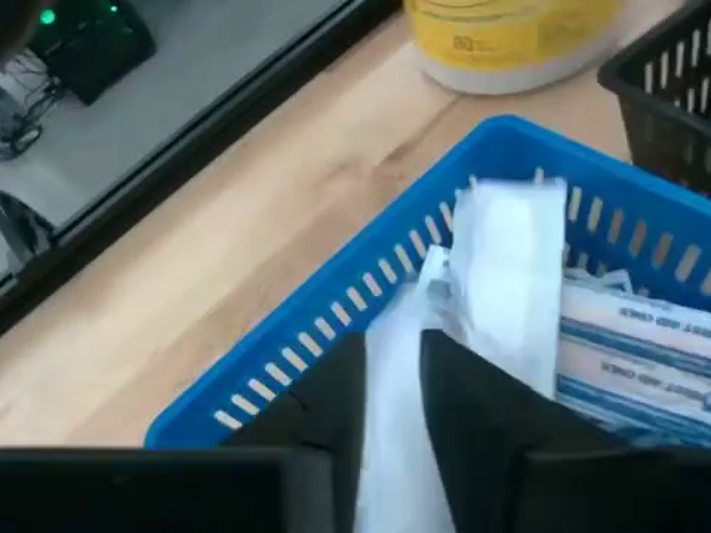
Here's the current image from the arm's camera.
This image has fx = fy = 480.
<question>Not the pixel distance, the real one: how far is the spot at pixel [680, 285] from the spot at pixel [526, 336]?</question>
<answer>Roughly 4.7 centimetres.</answer>
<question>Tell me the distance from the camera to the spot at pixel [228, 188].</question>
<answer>Roughly 28.1 centimetres.</answer>
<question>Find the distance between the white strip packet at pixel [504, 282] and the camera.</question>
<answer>Roughly 14.2 centimetres.</answer>
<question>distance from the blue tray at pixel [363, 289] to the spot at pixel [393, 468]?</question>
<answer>Roughly 5.7 centimetres.</answer>
